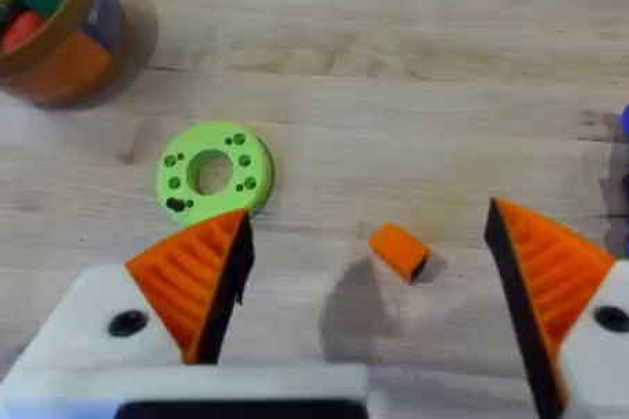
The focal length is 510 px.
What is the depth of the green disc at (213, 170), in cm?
40.5
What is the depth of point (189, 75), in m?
0.45
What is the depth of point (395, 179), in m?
0.41
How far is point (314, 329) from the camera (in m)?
0.38
